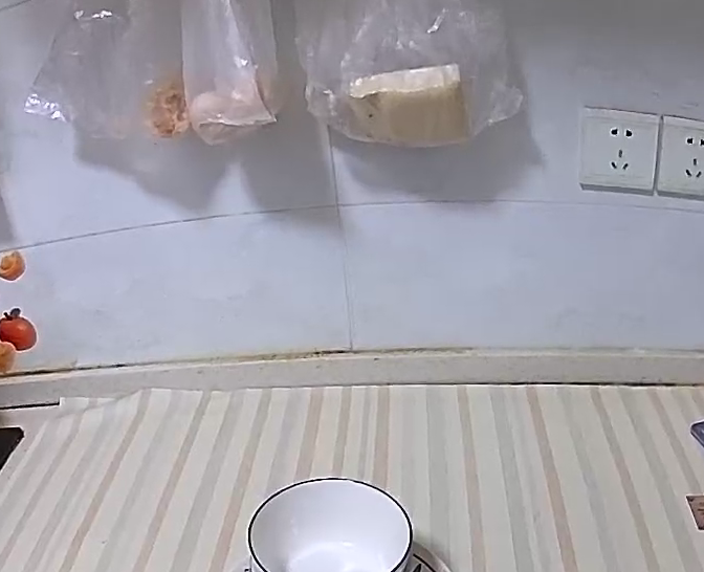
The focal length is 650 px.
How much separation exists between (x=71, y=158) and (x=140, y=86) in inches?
6.23

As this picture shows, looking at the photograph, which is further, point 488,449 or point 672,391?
point 672,391

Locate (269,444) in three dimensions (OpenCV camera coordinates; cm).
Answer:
(-8.9, 17.1, 68.0)

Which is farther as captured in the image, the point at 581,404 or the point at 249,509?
the point at 581,404

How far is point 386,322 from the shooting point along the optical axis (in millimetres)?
747

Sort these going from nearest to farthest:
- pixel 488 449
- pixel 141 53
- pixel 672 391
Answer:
pixel 141 53 → pixel 488 449 → pixel 672 391

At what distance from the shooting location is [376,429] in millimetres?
693

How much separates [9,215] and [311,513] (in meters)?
0.521

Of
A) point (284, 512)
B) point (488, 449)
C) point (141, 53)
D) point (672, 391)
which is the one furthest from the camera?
point (672, 391)

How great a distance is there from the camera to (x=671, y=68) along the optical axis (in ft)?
1.938

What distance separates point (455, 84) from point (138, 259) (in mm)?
405

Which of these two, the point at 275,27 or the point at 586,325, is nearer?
the point at 275,27

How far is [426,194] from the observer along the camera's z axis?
2.226ft

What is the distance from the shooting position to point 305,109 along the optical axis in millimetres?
643

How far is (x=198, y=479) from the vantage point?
0.639m

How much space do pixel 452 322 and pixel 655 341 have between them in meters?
0.257

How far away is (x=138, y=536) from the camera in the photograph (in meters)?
0.566

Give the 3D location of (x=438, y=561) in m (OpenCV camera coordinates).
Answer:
(0.072, 0.216, 0.480)

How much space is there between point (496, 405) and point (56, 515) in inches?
19.76

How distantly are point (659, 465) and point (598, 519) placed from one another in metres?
0.115

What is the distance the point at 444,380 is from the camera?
29.89 inches

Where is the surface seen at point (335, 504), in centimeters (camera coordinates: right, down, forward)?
(-1.1, 15.8, 45.0)

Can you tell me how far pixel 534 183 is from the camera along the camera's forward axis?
2.181ft
